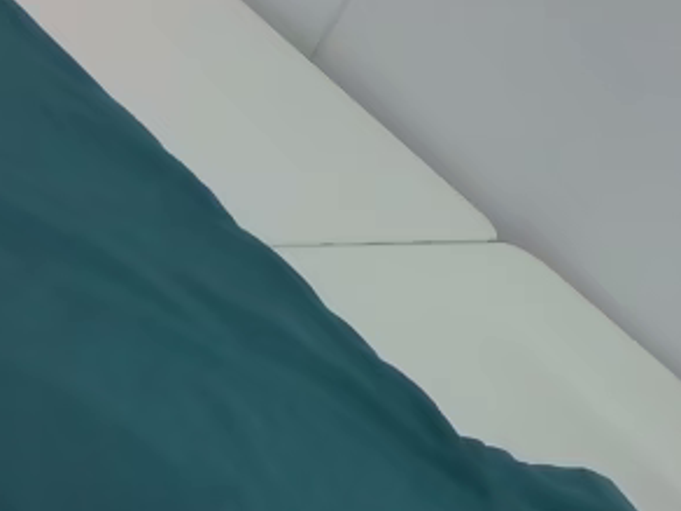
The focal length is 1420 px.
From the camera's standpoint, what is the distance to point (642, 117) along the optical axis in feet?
2.81

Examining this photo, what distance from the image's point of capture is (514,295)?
0.81 metres

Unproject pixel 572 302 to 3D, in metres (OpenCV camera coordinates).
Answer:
(0.141, 0.028, 0.862)

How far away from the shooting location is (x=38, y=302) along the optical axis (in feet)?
1.66

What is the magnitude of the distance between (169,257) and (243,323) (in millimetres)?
44

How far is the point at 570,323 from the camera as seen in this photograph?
2.707 ft

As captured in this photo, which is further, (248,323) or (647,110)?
(647,110)

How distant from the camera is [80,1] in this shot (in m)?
0.82

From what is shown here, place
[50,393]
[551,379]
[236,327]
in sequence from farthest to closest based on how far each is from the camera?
[551,379] → [236,327] → [50,393]

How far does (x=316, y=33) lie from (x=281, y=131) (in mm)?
185

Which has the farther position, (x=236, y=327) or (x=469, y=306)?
(x=469, y=306)

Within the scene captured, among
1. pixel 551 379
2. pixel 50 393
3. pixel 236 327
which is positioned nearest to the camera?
pixel 50 393

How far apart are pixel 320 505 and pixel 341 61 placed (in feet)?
1.76

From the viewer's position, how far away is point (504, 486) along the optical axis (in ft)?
1.87

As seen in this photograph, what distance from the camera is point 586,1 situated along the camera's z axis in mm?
872

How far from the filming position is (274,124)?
830 millimetres

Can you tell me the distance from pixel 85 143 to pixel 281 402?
176 mm

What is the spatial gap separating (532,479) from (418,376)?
0.256ft

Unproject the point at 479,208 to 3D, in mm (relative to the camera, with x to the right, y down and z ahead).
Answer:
(91, -31, 927)

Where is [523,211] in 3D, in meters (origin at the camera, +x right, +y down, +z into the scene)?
(0.117, -0.028, 0.908)

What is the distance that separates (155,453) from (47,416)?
0.04 meters

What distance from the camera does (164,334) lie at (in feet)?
1.76

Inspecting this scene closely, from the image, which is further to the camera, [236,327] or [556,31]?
[556,31]
